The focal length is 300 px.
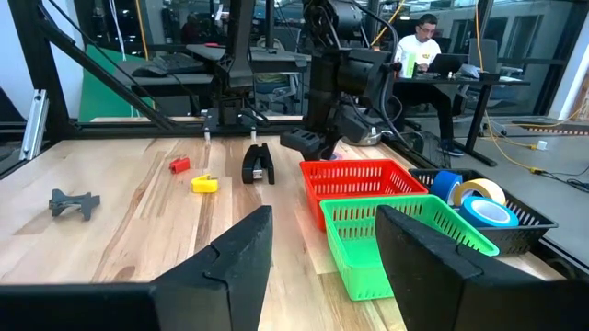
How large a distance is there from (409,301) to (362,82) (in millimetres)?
359

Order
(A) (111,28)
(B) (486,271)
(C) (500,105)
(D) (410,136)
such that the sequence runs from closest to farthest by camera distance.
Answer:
(B) (486,271) → (D) (410,136) → (A) (111,28) → (C) (500,105)

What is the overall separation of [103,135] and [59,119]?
3.43 inches

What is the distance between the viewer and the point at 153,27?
2.795 m

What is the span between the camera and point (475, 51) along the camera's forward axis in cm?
242.5

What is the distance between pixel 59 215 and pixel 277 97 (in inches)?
124.32

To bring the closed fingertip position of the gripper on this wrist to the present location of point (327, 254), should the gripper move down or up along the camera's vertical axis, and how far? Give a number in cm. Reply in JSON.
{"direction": "down", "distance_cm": 8.6}

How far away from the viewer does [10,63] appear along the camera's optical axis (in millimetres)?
1537

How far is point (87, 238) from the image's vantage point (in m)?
0.360

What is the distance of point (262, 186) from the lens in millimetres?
505

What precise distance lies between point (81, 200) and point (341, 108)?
392 mm

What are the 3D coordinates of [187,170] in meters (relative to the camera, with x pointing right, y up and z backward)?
(-0.203, -0.008, -0.545)

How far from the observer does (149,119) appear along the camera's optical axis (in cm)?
70.7

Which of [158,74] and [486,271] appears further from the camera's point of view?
[158,74]

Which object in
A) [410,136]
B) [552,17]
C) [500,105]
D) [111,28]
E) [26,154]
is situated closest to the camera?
[26,154]

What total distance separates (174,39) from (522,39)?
3.816 metres

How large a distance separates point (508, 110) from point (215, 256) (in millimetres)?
4765

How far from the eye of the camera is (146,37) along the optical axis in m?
2.807

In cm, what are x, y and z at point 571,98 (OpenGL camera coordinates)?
(316.3, 78.2, -344.7)

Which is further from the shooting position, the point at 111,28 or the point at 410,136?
the point at 111,28

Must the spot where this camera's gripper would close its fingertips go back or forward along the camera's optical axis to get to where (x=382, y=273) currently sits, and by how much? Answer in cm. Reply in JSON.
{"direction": "forward", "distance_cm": 16.0}

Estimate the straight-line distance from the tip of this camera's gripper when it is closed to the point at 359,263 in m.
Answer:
0.256

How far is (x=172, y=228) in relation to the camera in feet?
1.269

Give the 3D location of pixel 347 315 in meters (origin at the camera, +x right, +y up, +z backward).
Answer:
(0.045, -0.139, -0.276)

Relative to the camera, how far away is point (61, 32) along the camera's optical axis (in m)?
0.596

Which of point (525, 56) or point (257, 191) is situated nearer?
point (257, 191)

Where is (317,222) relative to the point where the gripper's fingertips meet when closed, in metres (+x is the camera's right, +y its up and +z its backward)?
(0.015, -0.059, -0.300)
